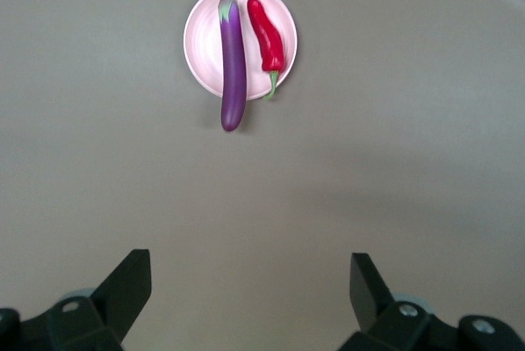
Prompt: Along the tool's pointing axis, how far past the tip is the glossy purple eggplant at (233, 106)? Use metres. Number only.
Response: 0.403

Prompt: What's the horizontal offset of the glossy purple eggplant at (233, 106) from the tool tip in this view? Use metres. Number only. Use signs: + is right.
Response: -0.055

